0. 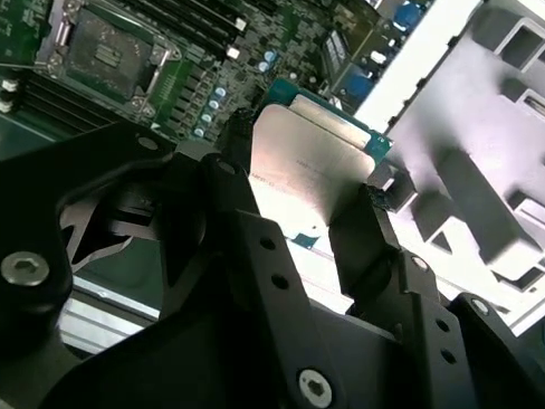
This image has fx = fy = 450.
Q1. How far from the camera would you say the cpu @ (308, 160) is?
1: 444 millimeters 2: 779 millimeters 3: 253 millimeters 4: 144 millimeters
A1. 4

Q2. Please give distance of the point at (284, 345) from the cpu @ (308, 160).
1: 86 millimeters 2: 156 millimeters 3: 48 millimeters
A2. 1

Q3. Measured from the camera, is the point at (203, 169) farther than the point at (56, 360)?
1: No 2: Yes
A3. 2

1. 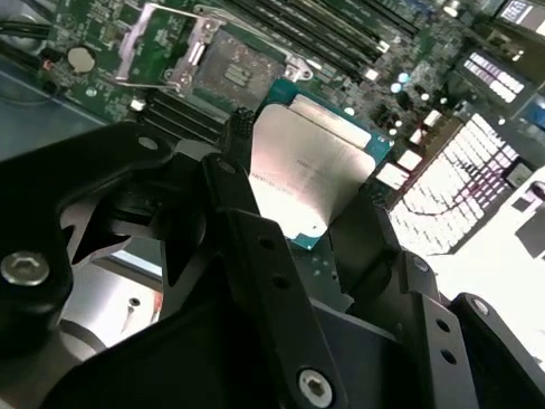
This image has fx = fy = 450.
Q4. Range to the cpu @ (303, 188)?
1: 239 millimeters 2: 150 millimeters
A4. 2

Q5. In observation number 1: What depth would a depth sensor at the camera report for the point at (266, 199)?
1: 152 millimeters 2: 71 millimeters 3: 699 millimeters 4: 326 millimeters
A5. 1

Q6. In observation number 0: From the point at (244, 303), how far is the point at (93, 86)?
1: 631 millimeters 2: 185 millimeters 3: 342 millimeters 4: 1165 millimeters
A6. 3

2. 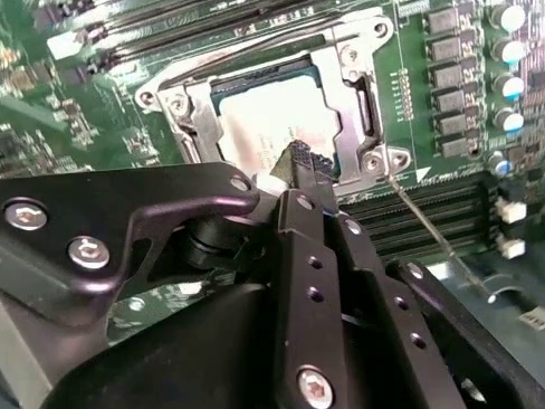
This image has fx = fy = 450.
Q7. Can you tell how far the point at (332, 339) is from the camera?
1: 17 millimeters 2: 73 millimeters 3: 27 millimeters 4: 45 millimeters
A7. 2

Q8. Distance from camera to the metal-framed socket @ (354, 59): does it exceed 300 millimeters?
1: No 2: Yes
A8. 1

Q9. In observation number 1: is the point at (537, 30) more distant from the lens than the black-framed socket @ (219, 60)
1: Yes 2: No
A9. 2

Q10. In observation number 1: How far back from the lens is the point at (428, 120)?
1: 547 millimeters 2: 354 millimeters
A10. 2

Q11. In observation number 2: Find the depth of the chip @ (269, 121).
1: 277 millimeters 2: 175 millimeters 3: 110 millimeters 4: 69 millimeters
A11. 2

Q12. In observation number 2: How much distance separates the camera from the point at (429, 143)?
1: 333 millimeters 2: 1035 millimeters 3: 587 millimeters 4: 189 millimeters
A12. 4

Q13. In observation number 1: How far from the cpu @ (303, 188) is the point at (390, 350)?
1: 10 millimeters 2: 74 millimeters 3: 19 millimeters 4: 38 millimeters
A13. 2

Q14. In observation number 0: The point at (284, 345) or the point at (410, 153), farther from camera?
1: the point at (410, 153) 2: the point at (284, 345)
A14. 1

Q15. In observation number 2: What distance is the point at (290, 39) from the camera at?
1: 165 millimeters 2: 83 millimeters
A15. 1

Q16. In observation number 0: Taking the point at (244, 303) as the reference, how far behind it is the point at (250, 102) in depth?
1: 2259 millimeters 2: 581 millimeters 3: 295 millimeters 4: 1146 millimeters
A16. 3

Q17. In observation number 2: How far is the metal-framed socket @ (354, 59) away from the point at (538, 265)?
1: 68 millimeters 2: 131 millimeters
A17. 2

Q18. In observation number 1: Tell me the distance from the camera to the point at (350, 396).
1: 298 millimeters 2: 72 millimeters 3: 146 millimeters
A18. 2

